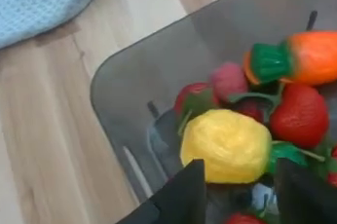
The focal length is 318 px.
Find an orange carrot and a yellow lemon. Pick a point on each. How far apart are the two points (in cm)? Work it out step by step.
Orange carrot: pixel (317, 54), depth ~ 21.6 cm
Yellow lemon: pixel (224, 145), depth ~ 18.7 cm
Difference across the image ~ 8.7 cm
Depth difference = 21.6 - 18.7 = 2.9 cm
Total distance = sqrt(difference across the image**2 + depth difference**2) = sqrt(8.7**2 + 2.9**2) = 9.2 cm
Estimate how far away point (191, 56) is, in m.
0.212
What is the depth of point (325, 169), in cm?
19.9
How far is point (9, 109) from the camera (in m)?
0.255
